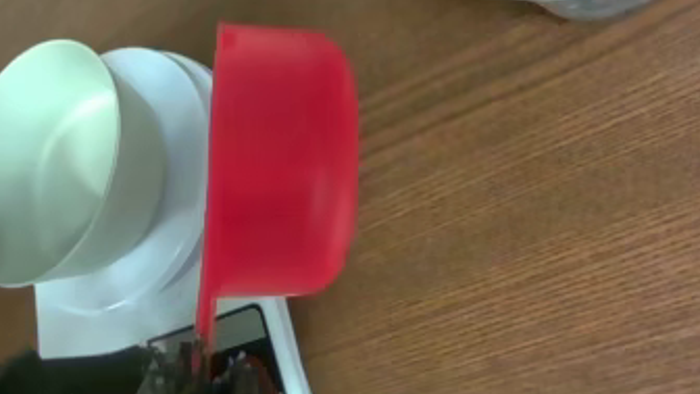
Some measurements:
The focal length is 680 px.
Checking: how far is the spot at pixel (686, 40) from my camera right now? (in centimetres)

About 27.1 centimetres from the camera.

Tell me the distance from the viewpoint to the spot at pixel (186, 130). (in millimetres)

Maybe 319 millimetres.

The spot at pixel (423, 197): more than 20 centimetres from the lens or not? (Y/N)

Y

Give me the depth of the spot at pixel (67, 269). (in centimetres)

Around 28.3 centimetres.

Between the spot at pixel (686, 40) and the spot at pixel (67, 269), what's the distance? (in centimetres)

I'd say 26.1 centimetres.

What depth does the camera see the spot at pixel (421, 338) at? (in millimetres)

It's roughly 292 millimetres from the lens.

